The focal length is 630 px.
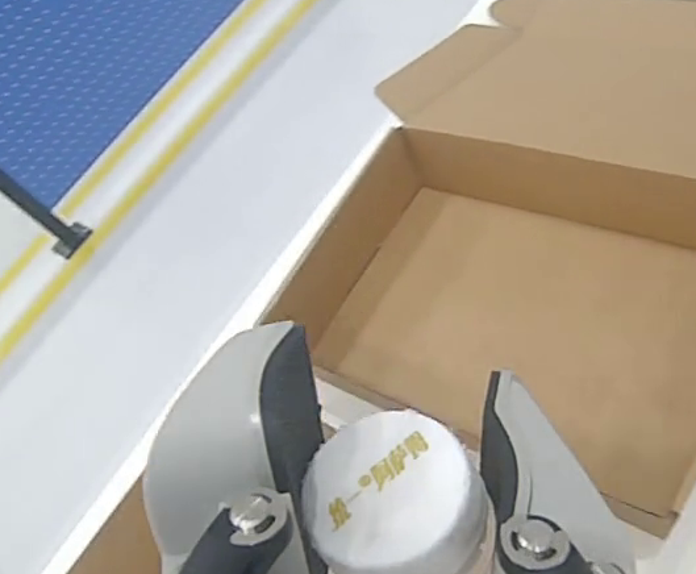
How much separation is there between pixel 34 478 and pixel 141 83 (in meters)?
1.431

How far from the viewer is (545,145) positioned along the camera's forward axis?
46.6 cm

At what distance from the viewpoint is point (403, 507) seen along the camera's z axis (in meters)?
0.109

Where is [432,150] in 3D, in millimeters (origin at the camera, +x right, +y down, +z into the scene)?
(71, -112, 539)

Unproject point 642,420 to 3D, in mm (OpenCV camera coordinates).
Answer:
(190, 84, 385)

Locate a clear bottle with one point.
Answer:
(392, 518)

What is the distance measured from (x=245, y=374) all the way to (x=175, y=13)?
2589mm

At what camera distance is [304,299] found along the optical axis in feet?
1.669

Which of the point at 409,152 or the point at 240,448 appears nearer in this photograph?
the point at 240,448

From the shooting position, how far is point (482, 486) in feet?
0.373

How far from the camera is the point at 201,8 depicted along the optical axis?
2507mm

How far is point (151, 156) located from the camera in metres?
2.447

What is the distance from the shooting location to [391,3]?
2341 mm

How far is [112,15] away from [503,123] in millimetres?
2140

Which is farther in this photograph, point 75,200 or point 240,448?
point 75,200

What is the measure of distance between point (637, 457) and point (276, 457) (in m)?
0.334

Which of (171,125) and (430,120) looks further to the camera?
(171,125)

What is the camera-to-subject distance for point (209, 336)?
70.76 inches
